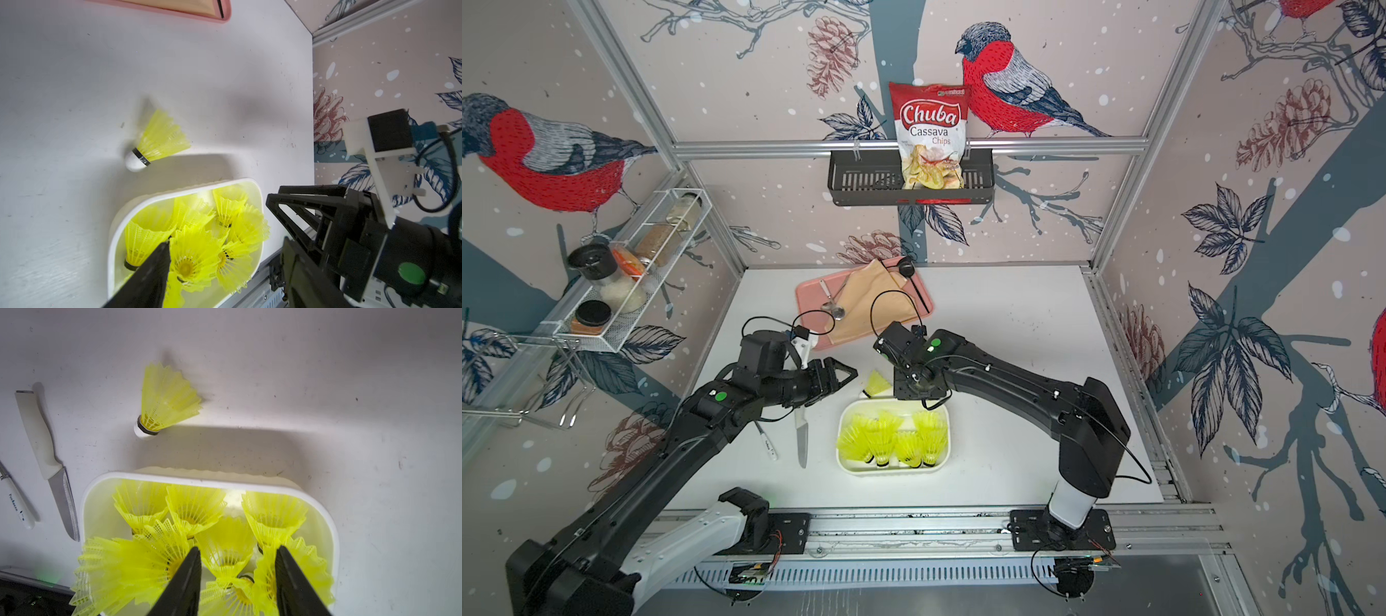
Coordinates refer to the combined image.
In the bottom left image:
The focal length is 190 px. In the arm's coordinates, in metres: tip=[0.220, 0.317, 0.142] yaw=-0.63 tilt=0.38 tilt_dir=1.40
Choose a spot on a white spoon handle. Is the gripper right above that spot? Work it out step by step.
White spoon handle: at (17, 504)
Where the gripper would land: (254, 479)
Error right in the picture ≈ -0.334 m
Error up in the picture ≈ -0.050 m
Picture right, in the arm's axes = (cos(yaw), sin(yaw)) = (cos(-0.63), sin(-0.63)) = (0.808, -0.589)
Picture up, in the arm's axes = (-sin(yaw), cos(yaw)) = (0.589, 0.808)
Move = error right * picture right + error up * picture up = -0.334 * (0.808, -0.589) + (-0.050) * (0.589, 0.808) = (-0.299, 0.156) m
Goal = tip + move = (0.220, 0.317) + (-0.299, 0.156) = (-0.079, 0.473) m
Length of the move = sqrt((-0.299)^2 + 0.156^2) = 0.337 m
Lined up (within 0.02 m)? 0.337 >= 0.02, so no
